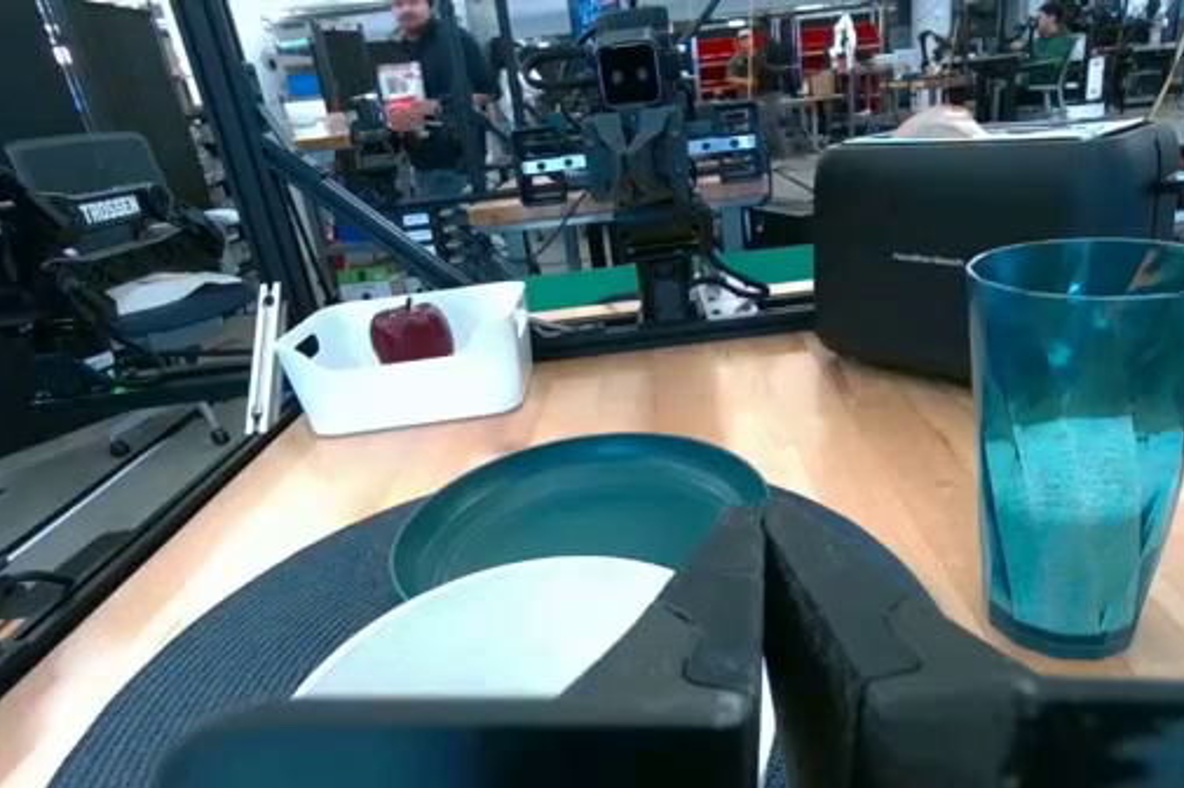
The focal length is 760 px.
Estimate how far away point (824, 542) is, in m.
0.089
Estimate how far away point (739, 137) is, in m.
0.675
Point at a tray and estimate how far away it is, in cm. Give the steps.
Location: (409, 378)
Opposite edges: (288, 376), (529, 343)
Size in pixels = √((529 − 288)² + (376 − 343)²) = 243 px
Actual size ≈ 19.8 cm
Depth = focal length × actual size / size in pixels = 760 × 19.8 / 243 = 61.9 cm
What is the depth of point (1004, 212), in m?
0.508
